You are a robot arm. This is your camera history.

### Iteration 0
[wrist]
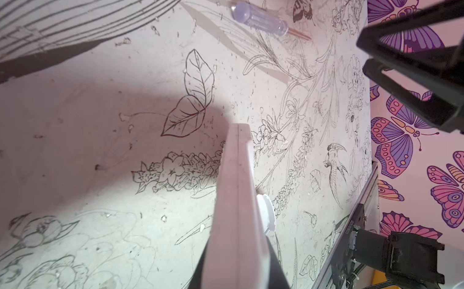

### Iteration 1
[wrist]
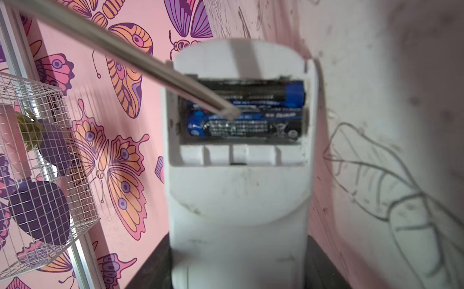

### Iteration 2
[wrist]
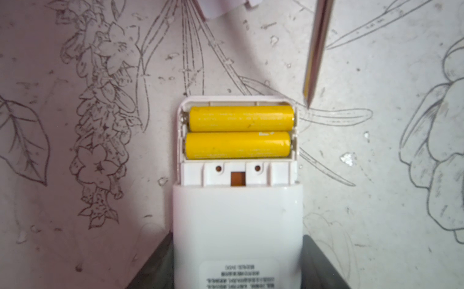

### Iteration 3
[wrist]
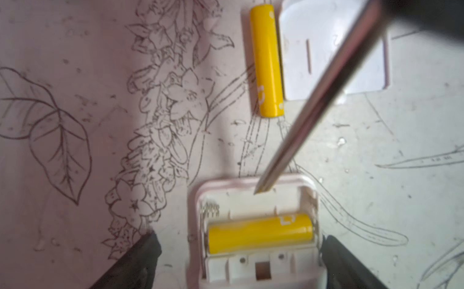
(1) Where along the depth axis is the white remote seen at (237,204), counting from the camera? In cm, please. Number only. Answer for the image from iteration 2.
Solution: 8.2
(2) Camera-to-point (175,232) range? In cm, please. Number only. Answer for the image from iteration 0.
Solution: 15.7
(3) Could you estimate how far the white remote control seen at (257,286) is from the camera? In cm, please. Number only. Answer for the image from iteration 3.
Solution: 8.6
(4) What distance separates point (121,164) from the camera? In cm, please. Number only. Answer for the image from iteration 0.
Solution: 12.7
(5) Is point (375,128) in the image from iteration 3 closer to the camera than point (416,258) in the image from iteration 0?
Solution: yes
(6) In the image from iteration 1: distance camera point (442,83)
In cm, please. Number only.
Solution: 3.5
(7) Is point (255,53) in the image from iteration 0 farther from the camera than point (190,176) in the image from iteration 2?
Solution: yes
